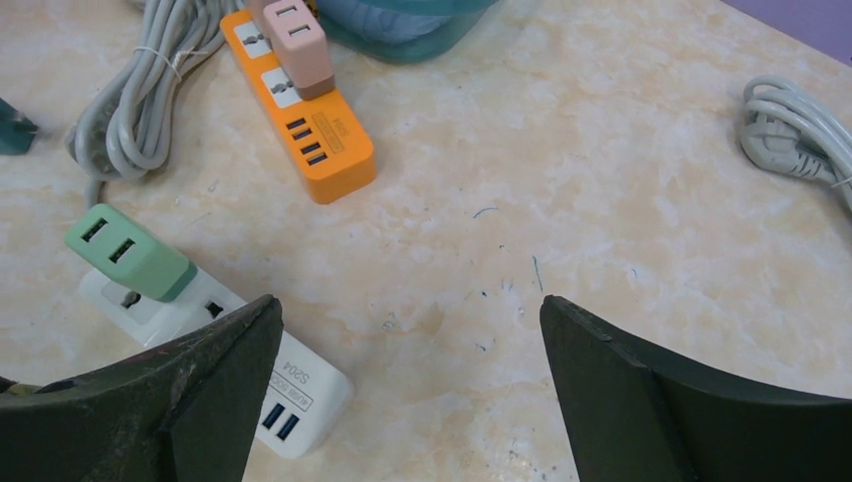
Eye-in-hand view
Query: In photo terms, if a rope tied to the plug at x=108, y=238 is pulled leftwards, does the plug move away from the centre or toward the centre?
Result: Away from the centre.
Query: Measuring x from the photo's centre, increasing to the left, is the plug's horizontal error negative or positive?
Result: Positive.
